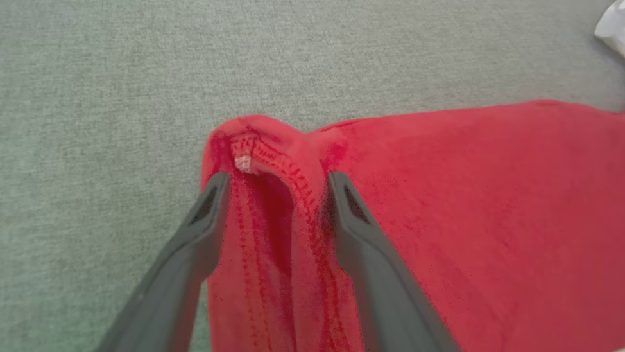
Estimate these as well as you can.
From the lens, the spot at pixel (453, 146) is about 15.5 cm away.
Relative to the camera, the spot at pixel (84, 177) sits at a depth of 10.3 cm.
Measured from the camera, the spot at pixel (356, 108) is 15.2 cm away.
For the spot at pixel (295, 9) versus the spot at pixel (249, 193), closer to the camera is the spot at pixel (249, 193).
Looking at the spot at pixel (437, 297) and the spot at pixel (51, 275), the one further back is the spot at pixel (437, 297).
